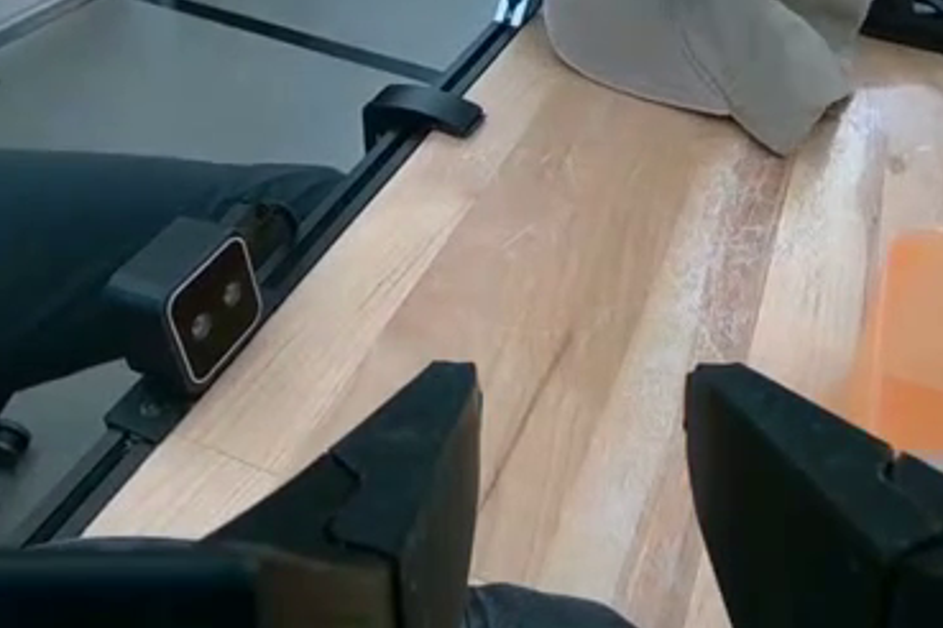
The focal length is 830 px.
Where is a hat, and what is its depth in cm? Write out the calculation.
Pixel: (688, 42)
Endpoints: (547, 28), (841, 70)
Span in the image = sqrt((841 - 547)^2 + (70 - 28)^2) = 297 px
Actual span: about 17.2 cm
Depth = focal length * actual span / span in the image = 830 * 17.2 / 297 = 48.1 cm
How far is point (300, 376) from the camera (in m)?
0.318
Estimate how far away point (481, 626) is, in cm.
20.8
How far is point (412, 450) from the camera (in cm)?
7.6
